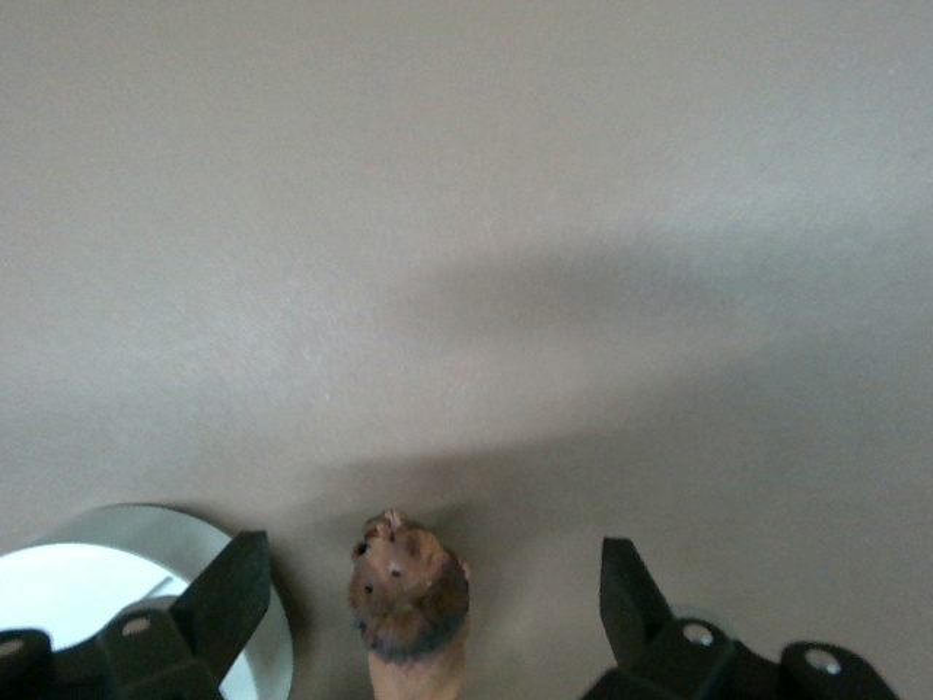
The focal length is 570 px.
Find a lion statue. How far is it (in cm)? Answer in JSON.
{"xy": [410, 591], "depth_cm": 15.2}
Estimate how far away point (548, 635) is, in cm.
22.2
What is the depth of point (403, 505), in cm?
21.7
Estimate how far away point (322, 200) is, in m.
0.208
